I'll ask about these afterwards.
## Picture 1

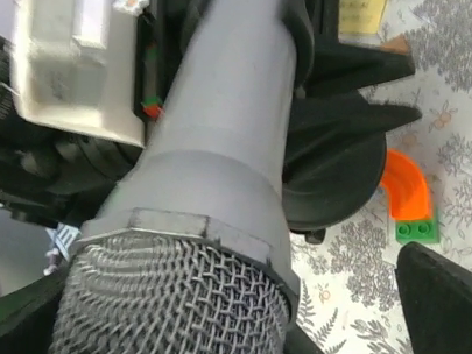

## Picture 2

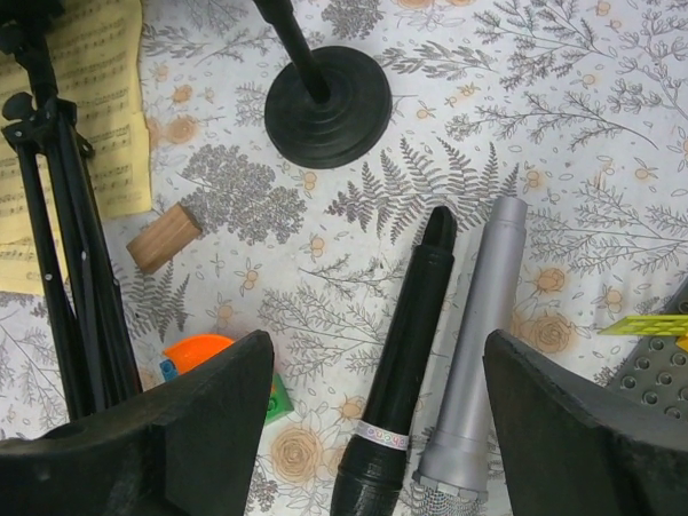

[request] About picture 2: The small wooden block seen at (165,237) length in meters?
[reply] Approximately 0.06 meters.
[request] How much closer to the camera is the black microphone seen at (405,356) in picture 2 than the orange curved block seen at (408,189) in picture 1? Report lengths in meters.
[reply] 0.08 meters.
